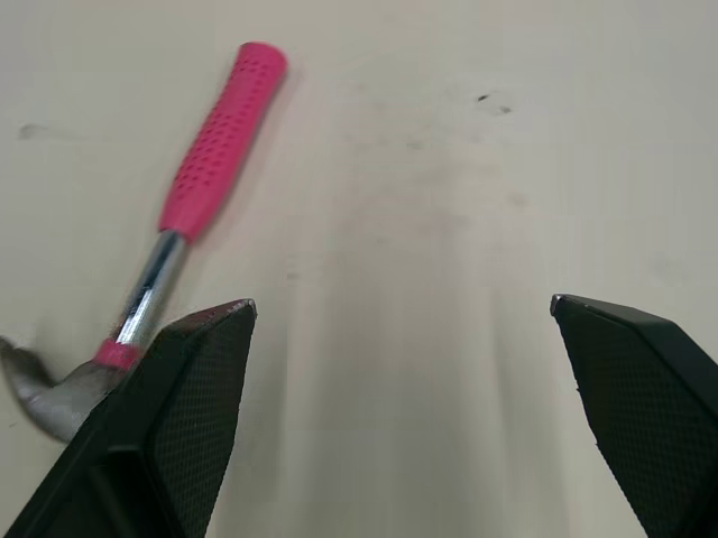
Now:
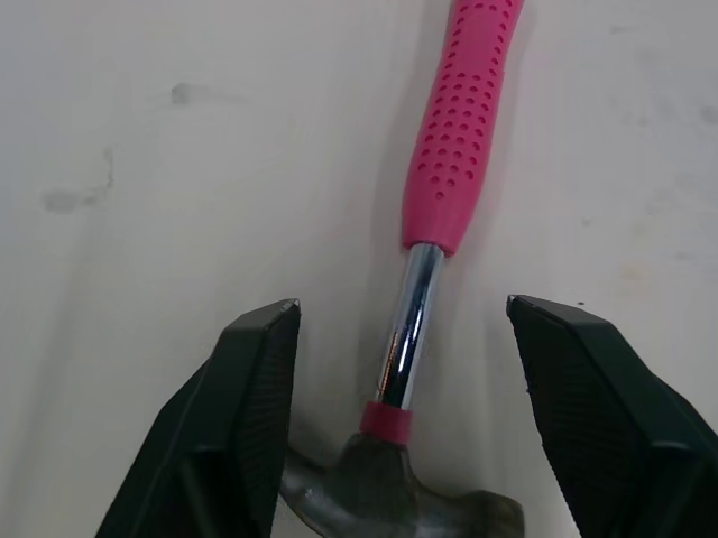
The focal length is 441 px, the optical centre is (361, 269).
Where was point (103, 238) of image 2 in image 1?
out of view
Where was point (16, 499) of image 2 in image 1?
out of view
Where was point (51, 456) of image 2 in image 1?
out of view
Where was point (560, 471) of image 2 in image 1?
on the gripper
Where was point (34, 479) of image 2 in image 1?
out of view
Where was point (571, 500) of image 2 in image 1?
on the gripper
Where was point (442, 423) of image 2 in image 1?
hidden
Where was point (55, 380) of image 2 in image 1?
out of view
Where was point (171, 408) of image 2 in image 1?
on the gripper
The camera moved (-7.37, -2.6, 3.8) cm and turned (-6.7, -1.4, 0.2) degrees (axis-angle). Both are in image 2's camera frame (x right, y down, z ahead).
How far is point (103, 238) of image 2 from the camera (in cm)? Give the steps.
Match in image 1: out of view, so can't triangulate
Depth ≈ 12.9 cm
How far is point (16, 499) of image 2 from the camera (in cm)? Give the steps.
Match in image 1: out of view, so can't triangulate
Depth ≈ 10.4 cm
